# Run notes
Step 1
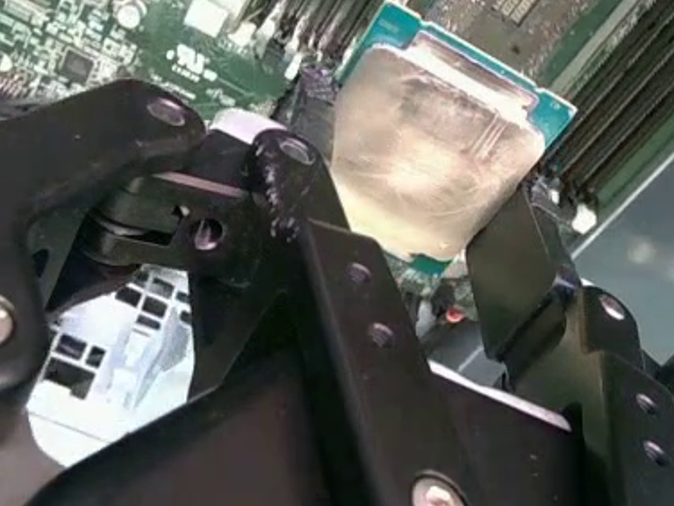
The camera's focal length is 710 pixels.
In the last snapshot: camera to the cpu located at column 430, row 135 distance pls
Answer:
5.5 in
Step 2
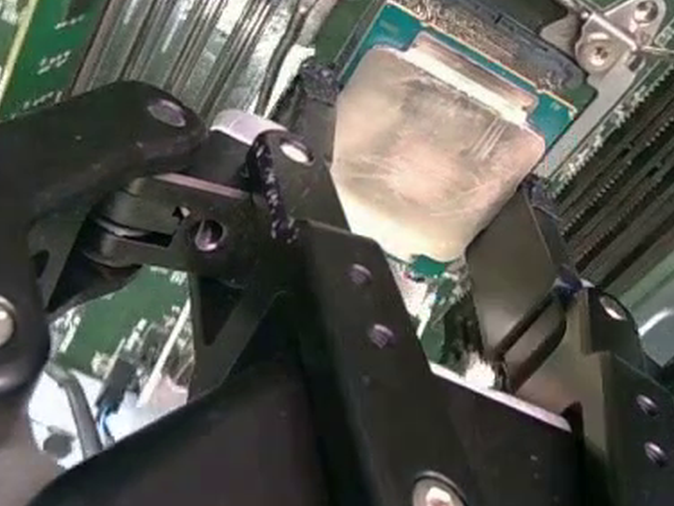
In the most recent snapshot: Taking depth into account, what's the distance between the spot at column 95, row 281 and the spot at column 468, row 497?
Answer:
2.3 in
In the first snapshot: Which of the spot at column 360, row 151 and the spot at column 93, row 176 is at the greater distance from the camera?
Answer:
the spot at column 360, row 151
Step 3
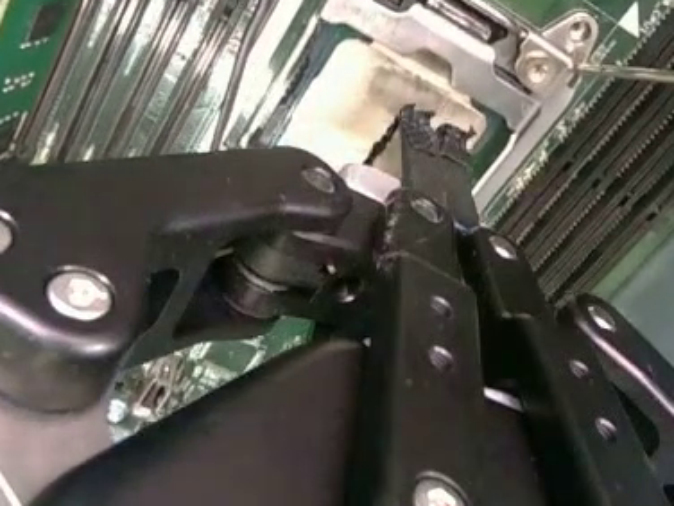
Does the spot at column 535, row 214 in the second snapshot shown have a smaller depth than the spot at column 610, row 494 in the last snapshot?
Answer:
no
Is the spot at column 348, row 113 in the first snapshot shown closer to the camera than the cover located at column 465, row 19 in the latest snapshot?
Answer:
yes
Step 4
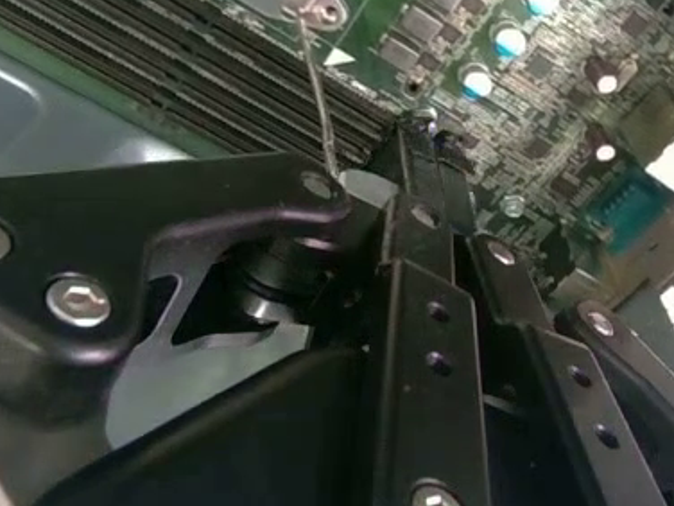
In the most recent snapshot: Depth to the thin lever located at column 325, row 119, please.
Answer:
8.2 in
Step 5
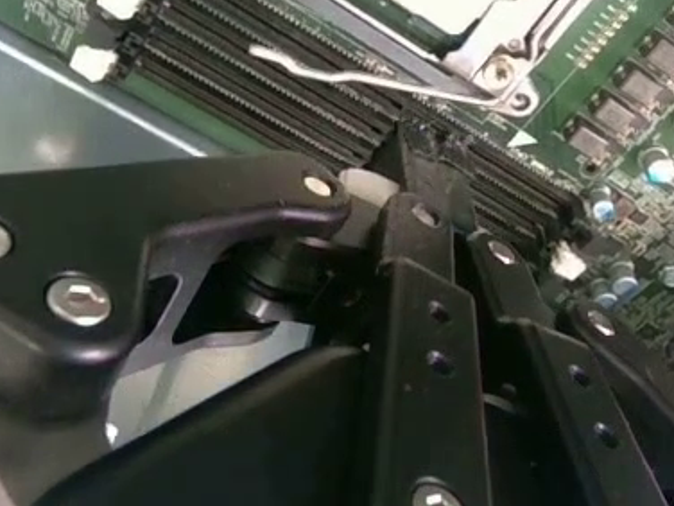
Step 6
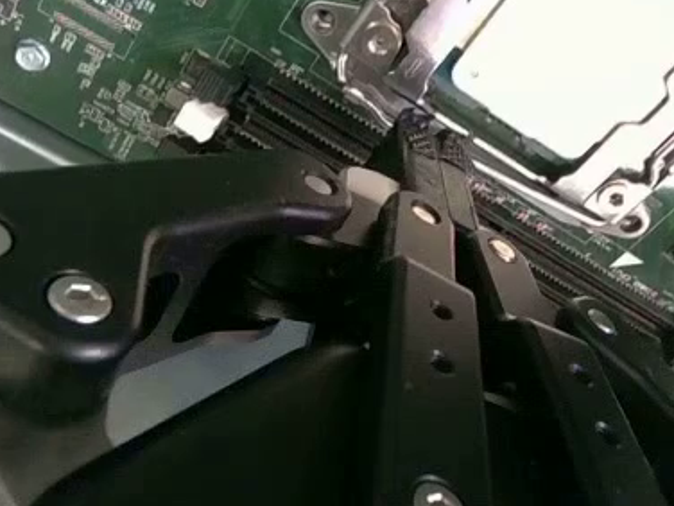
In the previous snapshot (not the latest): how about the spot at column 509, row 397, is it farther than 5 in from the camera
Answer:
no
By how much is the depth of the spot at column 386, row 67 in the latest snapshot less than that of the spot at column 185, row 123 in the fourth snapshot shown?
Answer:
2.5 in
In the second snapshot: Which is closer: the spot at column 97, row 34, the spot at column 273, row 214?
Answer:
the spot at column 273, row 214
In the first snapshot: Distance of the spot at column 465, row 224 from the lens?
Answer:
6.0 in
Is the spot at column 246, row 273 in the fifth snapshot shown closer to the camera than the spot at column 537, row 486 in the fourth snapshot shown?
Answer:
no
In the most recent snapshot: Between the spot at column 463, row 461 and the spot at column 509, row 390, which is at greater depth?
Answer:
the spot at column 509, row 390
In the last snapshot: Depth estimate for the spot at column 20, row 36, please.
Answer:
6.5 in
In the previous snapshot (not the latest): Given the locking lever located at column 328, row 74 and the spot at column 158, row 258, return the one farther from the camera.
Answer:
the locking lever located at column 328, row 74
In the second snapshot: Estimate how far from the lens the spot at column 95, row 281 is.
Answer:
3.8 in
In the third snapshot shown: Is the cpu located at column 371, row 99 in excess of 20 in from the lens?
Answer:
no
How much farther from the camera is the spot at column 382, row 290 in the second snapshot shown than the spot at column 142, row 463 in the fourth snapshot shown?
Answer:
0.9 in
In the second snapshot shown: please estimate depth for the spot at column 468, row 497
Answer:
2.6 in
